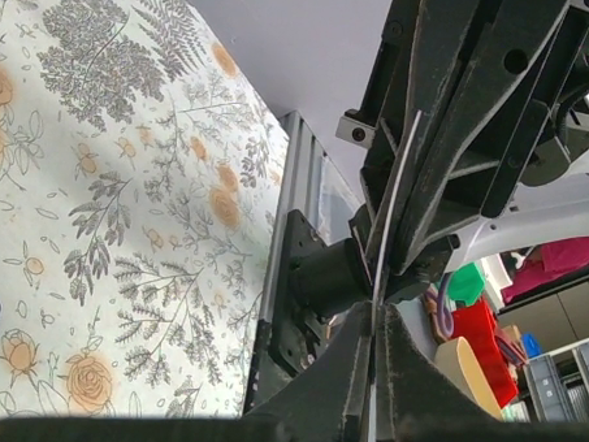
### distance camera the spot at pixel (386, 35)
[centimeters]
It's about 21.8 cm away.

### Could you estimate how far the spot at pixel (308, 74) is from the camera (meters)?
That's 0.741 m.

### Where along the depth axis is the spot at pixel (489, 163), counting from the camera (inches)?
It's roughly 8.2 in from the lens.

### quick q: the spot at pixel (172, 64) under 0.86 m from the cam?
yes

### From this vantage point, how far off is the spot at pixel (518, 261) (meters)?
Estimated at 1.500 m.

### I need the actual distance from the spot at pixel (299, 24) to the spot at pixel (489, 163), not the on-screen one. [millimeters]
They're about 545 mm apart.

